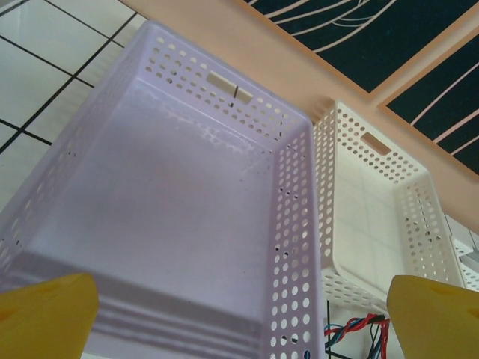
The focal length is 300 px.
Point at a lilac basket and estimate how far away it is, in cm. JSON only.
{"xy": [174, 191], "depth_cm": 34.0}
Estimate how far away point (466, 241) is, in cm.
71.0
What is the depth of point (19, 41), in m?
0.33
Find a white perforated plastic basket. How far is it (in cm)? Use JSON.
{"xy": [383, 227], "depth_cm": 53.6}
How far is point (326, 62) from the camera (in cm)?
49.9
